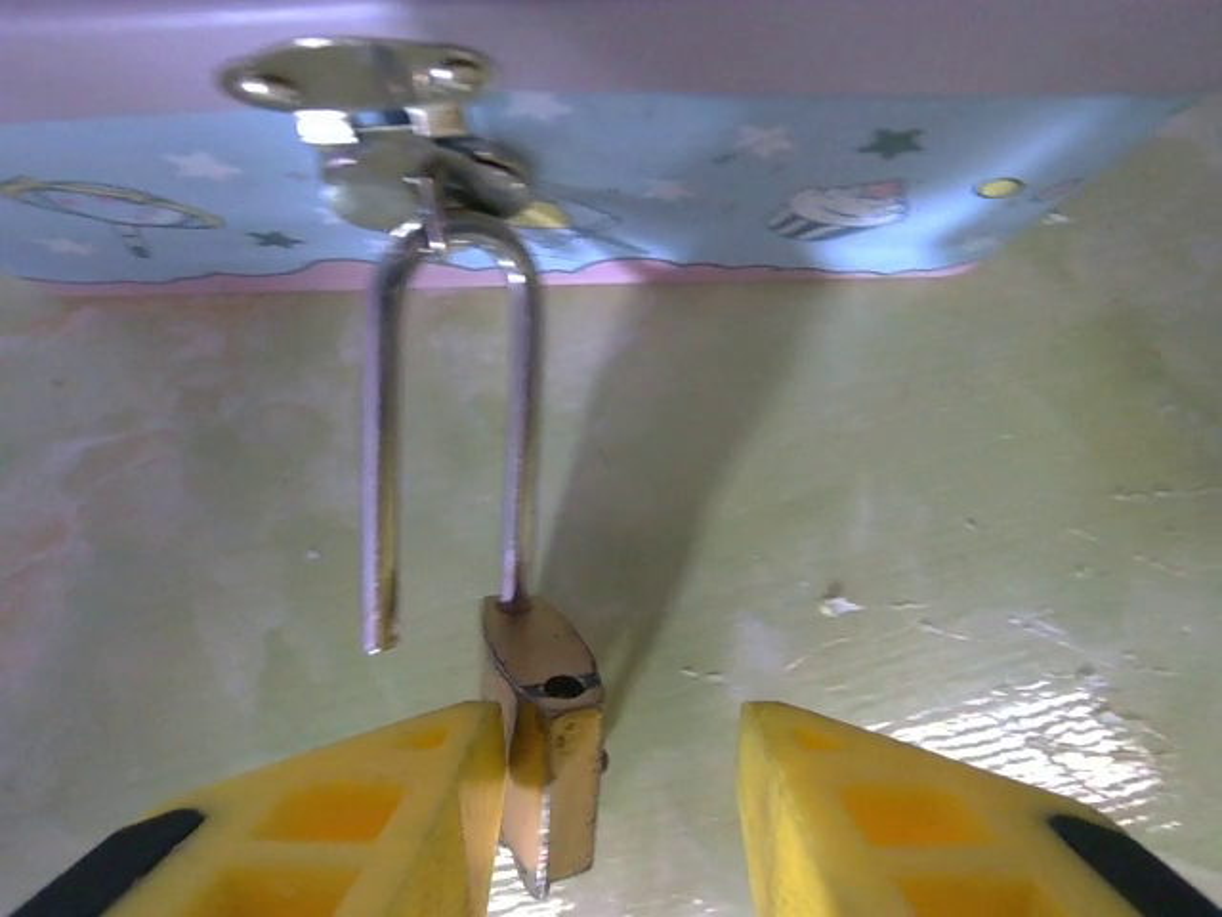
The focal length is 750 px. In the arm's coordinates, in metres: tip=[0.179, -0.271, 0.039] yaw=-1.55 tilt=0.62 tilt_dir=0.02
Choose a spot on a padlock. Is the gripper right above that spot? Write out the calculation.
Padlock: at (545, 746)
Where the gripper would land: (620, 684)
Offset right in the image ≈ -0.009 m
Offset up in the image ≈ -0.006 m
Image right, in the arm's axes = (cos(yaw), sin(yaw)) = (cos(-1.55), sin(-1.55)) = (0.021, -1.000)
Image up, in the arm's axes = (-sin(yaw), cos(yaw)) = (1.000, 0.021)
Move = offset right · image right + offset up · image up = -0.009 · (0.021, -1.000) + (-0.006) · (1.000, 0.021) = (-0.006, 0.009) m
Target = tip + move = (0.179, -0.271) + (-0.006, 0.009) = (0.173, -0.262) m
Distance to move = √((-0.006)² + 0.009²) = 0.011 m
Lined up (within 0.02 m)? 0.011 < 0.02, so yes
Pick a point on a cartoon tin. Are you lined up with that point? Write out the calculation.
Cartoon tin: at (762, 184)
Where the gripper would land: (620, 684)
Offset right in the image ≈ 0.017 m
Offset up in the image ≈ 0.062 m
Image right, in the arm's axes = (cos(yaw), sin(yaw)) = (cos(-1.55), sin(-1.55)) = (0.021, -1.000)
Image up, in the arm's axes = (-sin(yaw), cos(yaw)) = (1.000, 0.021)
Move = offset right · image right + offset up · image up = 0.017 · (0.021, -1.000) + 0.062 · (1.000, 0.021) = (0.062, -0.016) m
Target = tip + move = (0.179, -0.271) + (0.062, -0.016) = (0.241, -0.287) m
Distance to move = √(0.062² + (-0.016)²) = 0.064 m
Lined up (within 0.02 m)? 0.064 ≥ 0.02, so no
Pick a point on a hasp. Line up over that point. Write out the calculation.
Hasp: at (363, 81)
Where the gripper would land: (620, 684)
Offset right in the image ≈ -0.022 m
Offset up in the image ≈ 0.057 m
Image right, in the arm's axes = (cos(yaw), sin(yaw)) = (cos(-1.55), sin(-1.55)) = (0.021, -1.000)
Image up, in the arm's axes = (-sin(yaw), cos(yaw)) = (1.000, 0.021)
Move = offset right · image right + offset up · image up = -0.022 · (0.021, -1.000) + 0.057 · (1.000, 0.021) = (0.057, 0.023) m
Target = tip + move = (0.179, -0.271) + (0.057, 0.023) = (0.236, -0.248) m
Distance to move = √(0.057² + 0.023²) = 0.061 m
Lined up before the move (within 0.02 m)? 0.061 ≥ 0.02, so no
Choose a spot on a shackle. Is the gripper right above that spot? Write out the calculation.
Shackle: at (518, 440)
Where the gripper would land: (620, 684)
Offset right in the image ≈ -0.016 m
Offset up in the image ≈ 0.035 m
Image right, in the arm's axes = (cos(yaw), sin(yaw)) = (cos(-1.55), sin(-1.55)) = (0.021, -1.000)
Image up, in the arm's axes = (-sin(yaw), cos(yaw)) = (1.000, 0.021)
Move = offset right · image right + offset up · image up = -0.016 · (0.021, -1.000) + 0.035 · (1.000, 0.021) = (0.035, 0.017) m
Target = tip + move = (0.179, -0.271) + (0.035, 0.017) = (0.214, -0.254) m
Distance to move = √(0.035² + 0.017²) = 0.039 m
Lined up (within 0.02 m)? 0.039 ≥ 0.02, so no
